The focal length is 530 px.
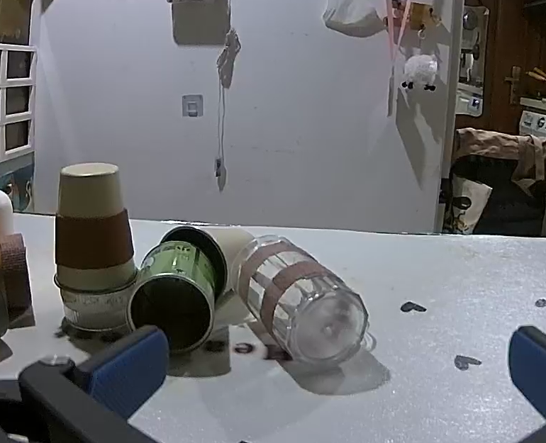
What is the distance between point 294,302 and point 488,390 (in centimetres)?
17.4

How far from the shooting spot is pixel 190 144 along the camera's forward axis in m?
1.39

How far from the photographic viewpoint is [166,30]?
4.275ft

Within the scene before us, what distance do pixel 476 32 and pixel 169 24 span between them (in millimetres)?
2742

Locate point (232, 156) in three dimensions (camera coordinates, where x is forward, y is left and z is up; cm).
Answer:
(138.6, 10.7, 17.1)

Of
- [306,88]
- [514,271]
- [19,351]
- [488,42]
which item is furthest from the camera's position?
[488,42]

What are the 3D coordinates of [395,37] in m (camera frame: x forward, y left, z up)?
(1.260, -0.304, 0.470)

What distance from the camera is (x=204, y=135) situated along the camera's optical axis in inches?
54.20

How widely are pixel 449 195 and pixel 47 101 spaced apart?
3.841 feet

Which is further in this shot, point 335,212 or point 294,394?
point 335,212

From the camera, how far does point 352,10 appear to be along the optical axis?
4.119 ft

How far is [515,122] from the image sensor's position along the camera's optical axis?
329.1cm

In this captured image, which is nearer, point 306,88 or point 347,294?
point 347,294

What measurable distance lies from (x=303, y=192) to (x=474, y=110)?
8.247 ft

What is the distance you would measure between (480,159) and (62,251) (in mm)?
1247

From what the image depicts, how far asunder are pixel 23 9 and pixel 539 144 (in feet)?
4.98

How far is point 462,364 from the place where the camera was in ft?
1.40

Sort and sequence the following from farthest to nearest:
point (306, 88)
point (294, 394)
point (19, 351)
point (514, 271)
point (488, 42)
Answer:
1. point (488, 42)
2. point (306, 88)
3. point (514, 271)
4. point (19, 351)
5. point (294, 394)

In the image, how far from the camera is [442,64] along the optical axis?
127.2 cm

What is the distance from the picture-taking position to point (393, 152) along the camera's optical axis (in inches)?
53.18

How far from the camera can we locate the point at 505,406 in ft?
1.19

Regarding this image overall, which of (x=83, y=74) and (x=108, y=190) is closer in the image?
(x=108, y=190)

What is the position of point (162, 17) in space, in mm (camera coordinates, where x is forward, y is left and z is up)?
(1292, 300, 528)
